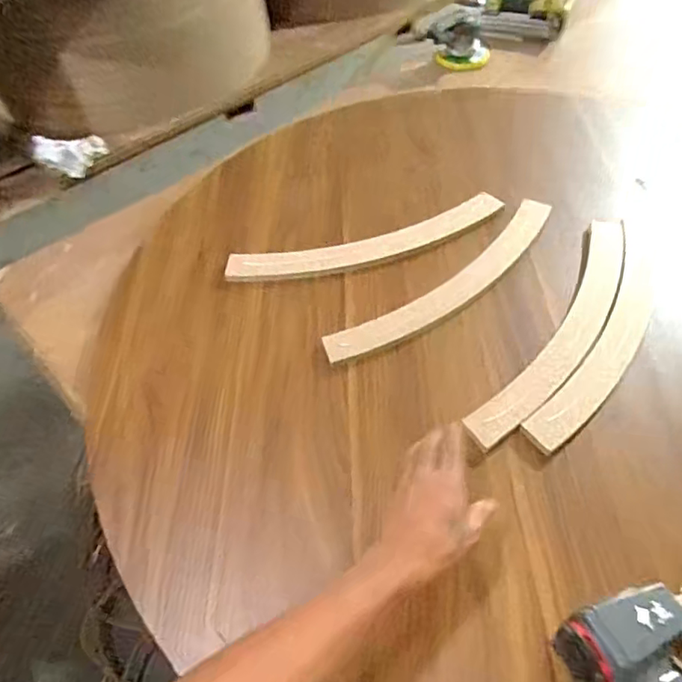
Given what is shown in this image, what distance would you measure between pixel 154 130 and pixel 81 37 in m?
0.39

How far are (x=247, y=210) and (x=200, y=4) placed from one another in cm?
164.6

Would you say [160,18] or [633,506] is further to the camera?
[160,18]

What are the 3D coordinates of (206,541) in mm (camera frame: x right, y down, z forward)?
(-146, 217, 609)

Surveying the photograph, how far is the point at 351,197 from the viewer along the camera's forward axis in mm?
973

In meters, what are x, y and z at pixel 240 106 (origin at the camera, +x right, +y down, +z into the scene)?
(-0.412, -0.961, 2.300)

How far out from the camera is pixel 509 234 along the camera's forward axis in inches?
34.05

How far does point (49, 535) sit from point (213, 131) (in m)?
1.59

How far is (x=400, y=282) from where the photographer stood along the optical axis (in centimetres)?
83.4

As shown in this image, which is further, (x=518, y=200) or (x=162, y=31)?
(x=162, y=31)

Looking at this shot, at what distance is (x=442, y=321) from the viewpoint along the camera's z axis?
0.78m

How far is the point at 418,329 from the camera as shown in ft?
2.53

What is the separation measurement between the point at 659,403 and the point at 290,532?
47.1cm

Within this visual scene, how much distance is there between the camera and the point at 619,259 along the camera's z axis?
827 millimetres

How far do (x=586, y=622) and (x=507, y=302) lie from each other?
1.428ft

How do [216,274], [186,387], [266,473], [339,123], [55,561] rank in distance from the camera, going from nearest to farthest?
[266,473]
[186,387]
[216,274]
[339,123]
[55,561]

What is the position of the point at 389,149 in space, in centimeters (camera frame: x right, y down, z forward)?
(9.0, -35.7, 104.4)

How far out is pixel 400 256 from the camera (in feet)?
2.83

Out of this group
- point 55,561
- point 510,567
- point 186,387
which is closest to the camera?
point 510,567

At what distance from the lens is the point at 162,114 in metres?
2.22

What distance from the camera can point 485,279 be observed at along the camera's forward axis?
827 millimetres

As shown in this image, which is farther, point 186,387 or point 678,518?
point 186,387

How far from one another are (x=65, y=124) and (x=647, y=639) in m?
2.39
